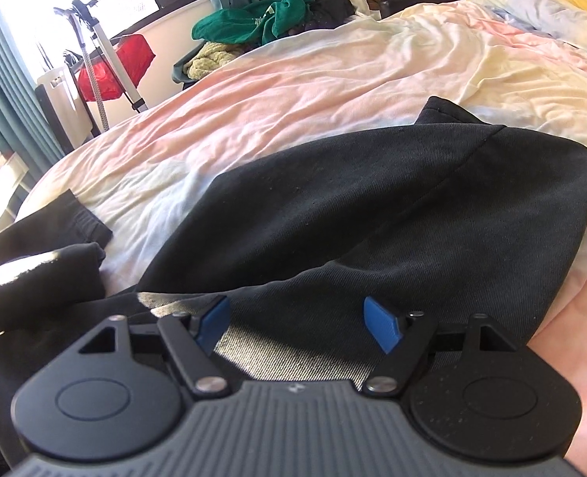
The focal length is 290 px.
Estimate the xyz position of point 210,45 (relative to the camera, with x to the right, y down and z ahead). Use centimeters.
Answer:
(-41.1, -93.5, 115.7)

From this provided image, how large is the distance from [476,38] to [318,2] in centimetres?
91.9

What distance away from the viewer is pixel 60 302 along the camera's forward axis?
22.1 centimetres

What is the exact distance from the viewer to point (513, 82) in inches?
11.84

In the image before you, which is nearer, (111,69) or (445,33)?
(445,33)

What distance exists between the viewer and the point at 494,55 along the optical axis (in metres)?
0.351

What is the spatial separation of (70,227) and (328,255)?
417 millimetres

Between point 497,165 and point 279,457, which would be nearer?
point 279,457

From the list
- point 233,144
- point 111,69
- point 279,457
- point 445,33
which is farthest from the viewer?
point 111,69

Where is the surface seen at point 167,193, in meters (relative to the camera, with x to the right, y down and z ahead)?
(-0.154, -0.054, 0.333)

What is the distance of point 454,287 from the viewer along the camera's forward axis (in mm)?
160

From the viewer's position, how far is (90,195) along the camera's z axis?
1.327 feet

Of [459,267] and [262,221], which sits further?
[262,221]

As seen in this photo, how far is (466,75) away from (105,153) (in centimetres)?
64.4

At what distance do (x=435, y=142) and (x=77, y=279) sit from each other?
1.153ft

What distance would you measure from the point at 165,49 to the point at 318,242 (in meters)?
1.721

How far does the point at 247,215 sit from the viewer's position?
221 millimetres

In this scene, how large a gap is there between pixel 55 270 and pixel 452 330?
315 millimetres

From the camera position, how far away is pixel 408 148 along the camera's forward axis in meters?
0.207

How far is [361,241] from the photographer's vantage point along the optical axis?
0.197 m

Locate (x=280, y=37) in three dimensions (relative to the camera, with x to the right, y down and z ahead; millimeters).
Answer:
(-61, -878, 1063)

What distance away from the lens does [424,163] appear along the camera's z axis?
195 mm

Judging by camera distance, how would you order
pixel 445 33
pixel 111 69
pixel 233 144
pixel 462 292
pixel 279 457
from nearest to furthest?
1. pixel 279 457
2. pixel 462 292
3. pixel 233 144
4. pixel 445 33
5. pixel 111 69
